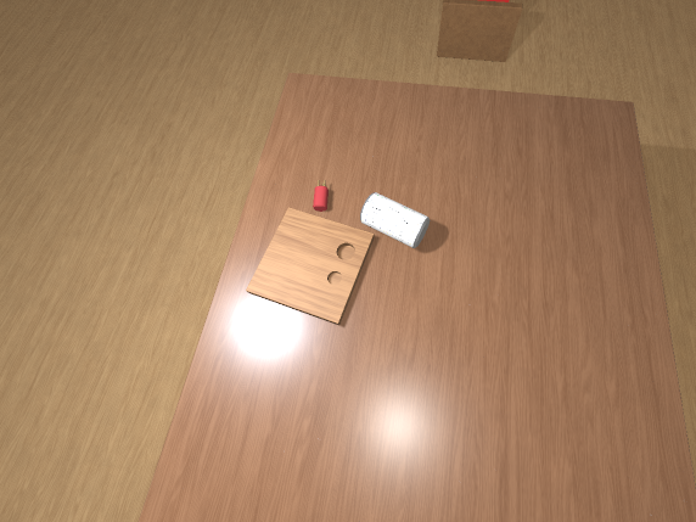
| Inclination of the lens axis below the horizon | 68° |
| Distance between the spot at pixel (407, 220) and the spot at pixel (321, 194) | 19 centimetres |
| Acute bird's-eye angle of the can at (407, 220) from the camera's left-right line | 31° |
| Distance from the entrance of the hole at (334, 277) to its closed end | 1 centimetre |
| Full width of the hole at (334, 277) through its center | 3 centimetres |
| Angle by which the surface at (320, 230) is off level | 0° |
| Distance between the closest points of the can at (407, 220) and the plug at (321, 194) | 8 centimetres |
